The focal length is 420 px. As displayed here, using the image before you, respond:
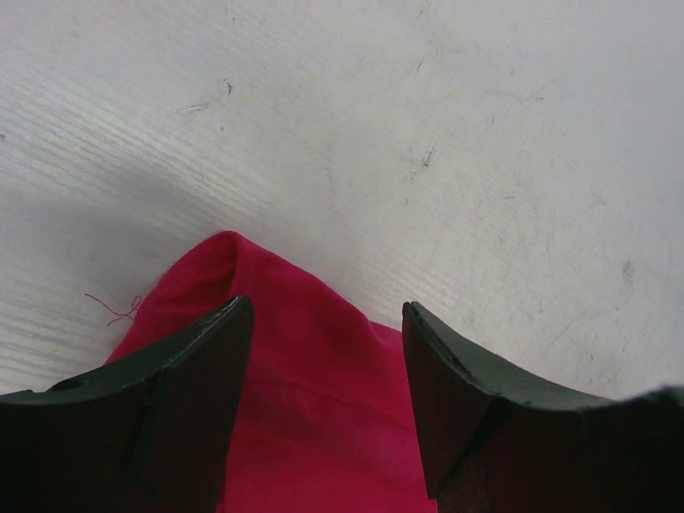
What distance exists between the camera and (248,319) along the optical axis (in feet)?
0.481

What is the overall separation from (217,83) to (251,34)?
0.024 metres

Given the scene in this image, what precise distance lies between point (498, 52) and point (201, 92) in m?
0.152

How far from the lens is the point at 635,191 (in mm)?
284

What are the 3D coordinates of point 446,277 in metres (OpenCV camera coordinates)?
(0.055, 0.008, 0.217)

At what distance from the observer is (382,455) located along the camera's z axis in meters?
0.209

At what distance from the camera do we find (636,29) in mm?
262

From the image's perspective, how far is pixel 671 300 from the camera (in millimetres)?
327

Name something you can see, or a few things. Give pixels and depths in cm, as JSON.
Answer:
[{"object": "red cloth", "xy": [311, 406], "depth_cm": 18.6}]

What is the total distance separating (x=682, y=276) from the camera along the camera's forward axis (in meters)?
0.329

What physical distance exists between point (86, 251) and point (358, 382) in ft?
0.407

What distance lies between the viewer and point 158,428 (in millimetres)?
77

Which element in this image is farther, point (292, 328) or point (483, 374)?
point (292, 328)

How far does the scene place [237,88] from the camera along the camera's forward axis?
0.519 ft

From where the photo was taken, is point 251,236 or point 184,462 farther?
point 251,236

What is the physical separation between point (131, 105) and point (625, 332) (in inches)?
13.32

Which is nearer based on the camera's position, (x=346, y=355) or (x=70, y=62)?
(x=70, y=62)

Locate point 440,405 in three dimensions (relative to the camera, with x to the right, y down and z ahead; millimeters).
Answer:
(22, 32, 92)
